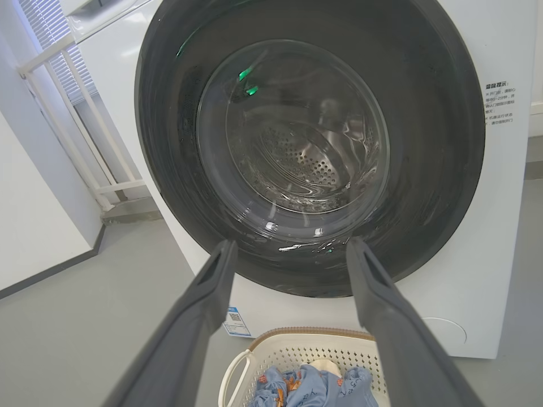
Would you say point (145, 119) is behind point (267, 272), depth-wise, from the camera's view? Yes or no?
No
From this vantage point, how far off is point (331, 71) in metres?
Approx. 0.312 m
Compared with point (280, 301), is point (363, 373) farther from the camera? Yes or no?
No
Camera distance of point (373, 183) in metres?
Approx. 0.368 m
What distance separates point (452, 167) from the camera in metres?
Approx. 0.275 m
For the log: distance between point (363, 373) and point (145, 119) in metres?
Approx. 0.523 m
